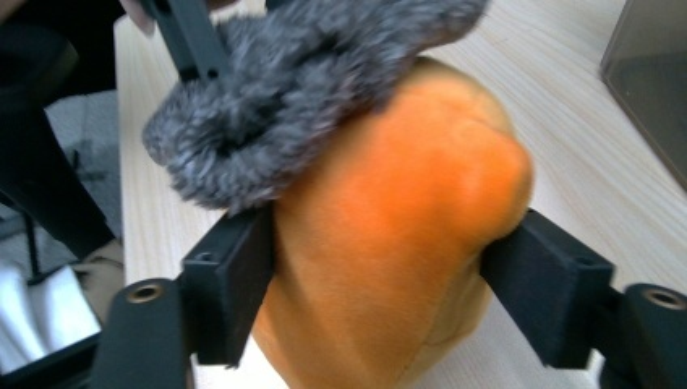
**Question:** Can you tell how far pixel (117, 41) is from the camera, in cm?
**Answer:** 38.0

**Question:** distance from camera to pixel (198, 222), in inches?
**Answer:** 9.0

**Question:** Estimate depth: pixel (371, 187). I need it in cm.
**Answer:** 9.4

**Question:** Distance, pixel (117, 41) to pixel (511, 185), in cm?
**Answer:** 44.8

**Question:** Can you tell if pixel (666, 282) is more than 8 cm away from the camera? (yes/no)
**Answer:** yes

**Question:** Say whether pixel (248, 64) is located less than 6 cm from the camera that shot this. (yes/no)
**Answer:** no

